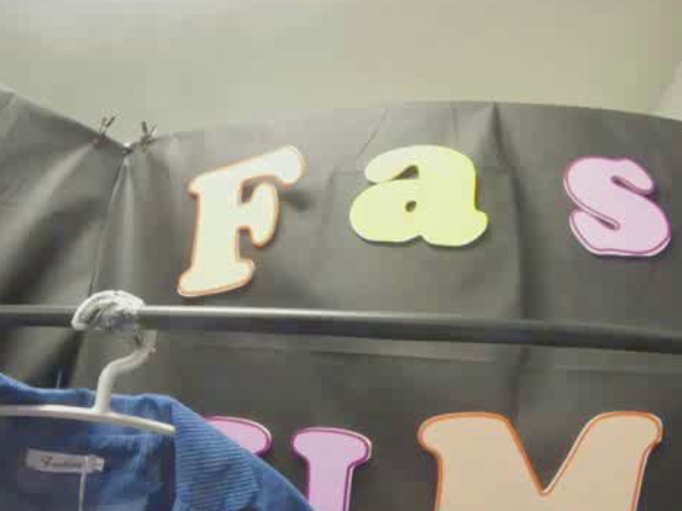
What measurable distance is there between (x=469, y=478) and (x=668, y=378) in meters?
0.358

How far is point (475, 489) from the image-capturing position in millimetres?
531

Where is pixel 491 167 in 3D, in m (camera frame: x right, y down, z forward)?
(0.290, -0.205, 0.863)

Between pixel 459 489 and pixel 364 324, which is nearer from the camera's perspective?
pixel 364 324

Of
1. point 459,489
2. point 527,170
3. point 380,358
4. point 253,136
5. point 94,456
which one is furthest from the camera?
point 253,136

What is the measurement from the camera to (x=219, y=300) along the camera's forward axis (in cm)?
82.2

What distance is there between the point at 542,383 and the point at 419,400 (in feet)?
0.609

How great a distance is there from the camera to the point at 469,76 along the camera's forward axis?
1041 millimetres

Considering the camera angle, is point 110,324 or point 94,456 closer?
point 94,456

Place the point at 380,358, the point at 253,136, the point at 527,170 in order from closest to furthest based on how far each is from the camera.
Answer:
the point at 380,358 < the point at 527,170 < the point at 253,136

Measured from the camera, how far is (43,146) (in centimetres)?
93.9

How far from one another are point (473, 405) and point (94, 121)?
4.323ft

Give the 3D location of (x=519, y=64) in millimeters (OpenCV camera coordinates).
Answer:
(440, -555, 1004)

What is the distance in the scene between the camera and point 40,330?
2.409 feet

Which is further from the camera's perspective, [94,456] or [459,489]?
[459,489]

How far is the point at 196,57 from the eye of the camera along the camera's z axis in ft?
4.014

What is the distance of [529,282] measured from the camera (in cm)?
71.4

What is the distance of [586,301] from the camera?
0.674 meters

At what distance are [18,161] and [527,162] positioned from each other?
3.500 ft

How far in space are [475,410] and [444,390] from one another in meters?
0.056

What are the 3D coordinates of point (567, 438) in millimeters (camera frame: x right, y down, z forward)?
(327, 264, 550)

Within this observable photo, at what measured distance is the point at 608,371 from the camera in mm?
591

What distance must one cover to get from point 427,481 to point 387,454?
7.2 centimetres
